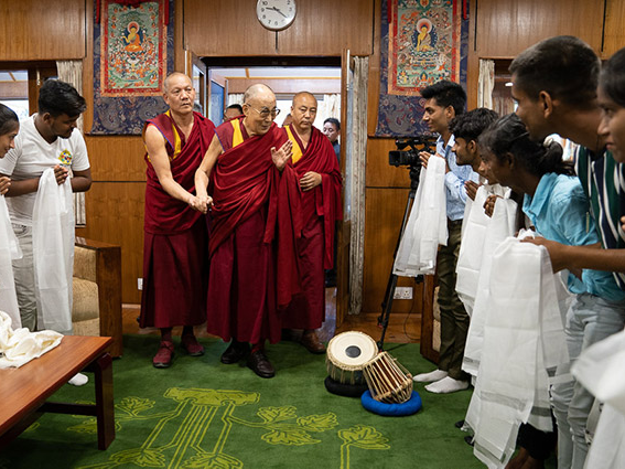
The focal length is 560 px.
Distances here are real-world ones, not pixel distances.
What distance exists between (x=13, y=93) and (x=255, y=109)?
3.23 meters

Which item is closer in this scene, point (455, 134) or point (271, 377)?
point (455, 134)

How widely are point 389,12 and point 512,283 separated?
3.34 metres

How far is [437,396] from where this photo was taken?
2768mm

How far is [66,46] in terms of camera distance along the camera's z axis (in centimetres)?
438

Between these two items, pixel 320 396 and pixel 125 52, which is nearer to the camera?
pixel 320 396

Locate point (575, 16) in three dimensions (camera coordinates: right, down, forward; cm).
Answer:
(196, -163, 430)

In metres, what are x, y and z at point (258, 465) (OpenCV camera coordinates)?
(-0.20, 0.84, 2.03)

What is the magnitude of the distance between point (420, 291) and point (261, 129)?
1.77 meters

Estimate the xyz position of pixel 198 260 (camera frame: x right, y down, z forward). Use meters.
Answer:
(-0.67, 0.16, 3.26)

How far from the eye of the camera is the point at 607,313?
1.45 m

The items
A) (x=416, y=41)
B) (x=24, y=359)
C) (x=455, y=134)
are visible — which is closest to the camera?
(x=24, y=359)

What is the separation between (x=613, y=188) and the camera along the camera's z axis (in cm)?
132

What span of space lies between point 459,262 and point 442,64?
2.49m

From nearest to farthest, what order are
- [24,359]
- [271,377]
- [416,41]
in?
1. [24,359]
2. [271,377]
3. [416,41]

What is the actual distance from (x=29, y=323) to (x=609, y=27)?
14.5 feet

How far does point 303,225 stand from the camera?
135 inches

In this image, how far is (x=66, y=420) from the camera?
2.33 m

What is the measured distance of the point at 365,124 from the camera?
14.2 feet

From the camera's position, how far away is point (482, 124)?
2345 mm

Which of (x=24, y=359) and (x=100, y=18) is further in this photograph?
(x=100, y=18)

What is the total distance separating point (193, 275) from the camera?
323 centimetres

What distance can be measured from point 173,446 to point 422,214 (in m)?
1.59
